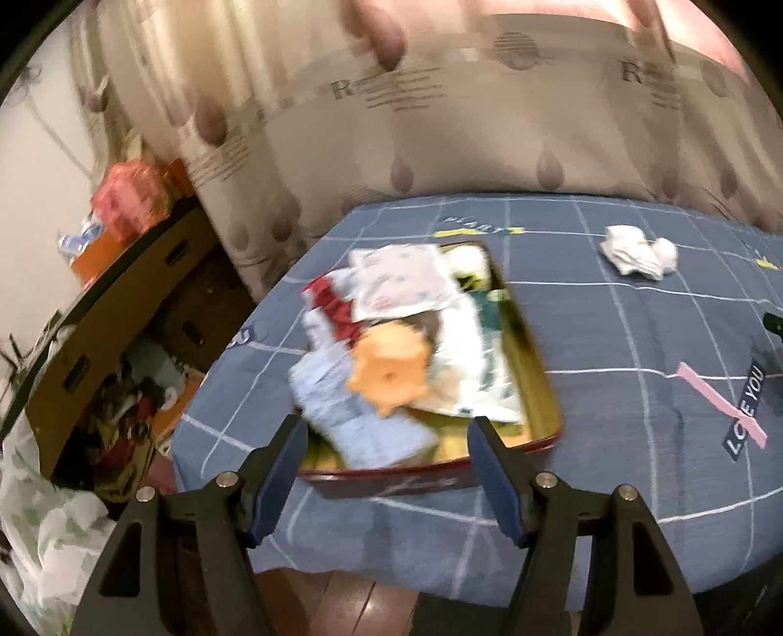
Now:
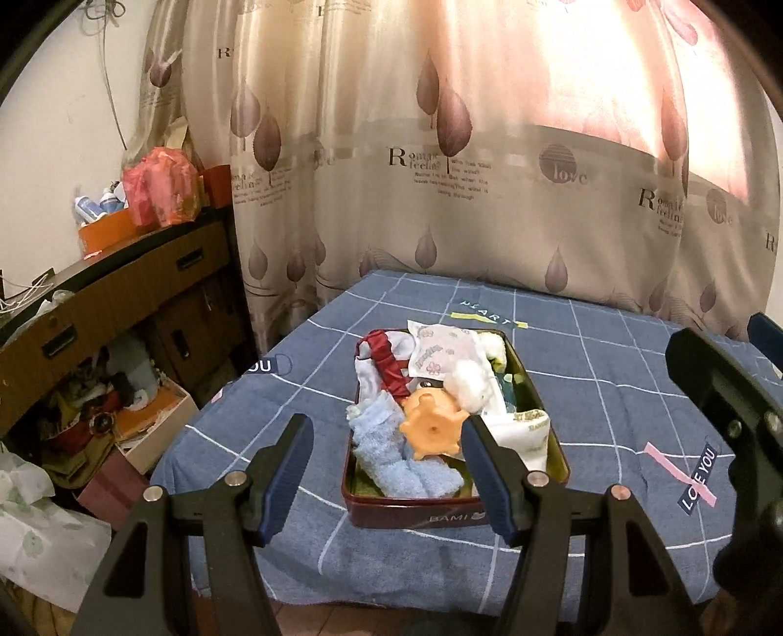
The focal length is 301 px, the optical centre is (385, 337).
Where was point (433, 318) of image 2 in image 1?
[415, 243]
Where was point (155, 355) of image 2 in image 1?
[174, 351]
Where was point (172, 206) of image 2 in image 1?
[144, 212]
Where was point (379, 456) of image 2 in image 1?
[326, 418]
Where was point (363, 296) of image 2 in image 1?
[340, 237]
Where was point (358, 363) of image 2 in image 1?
[307, 315]
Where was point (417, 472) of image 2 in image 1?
[370, 433]
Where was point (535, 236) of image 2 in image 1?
[514, 132]
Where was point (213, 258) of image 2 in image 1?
[200, 243]
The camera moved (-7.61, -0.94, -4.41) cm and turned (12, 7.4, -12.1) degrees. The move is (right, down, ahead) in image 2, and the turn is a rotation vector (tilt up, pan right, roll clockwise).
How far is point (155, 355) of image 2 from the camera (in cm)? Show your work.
In image 1: (174, 351)
Lens distortion: too large to triangulate
Depth ≈ 74.3 cm
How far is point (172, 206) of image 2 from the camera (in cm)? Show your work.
In image 1: (144, 212)
Lens distortion: too large to triangulate
Depth ≈ 58.2 cm
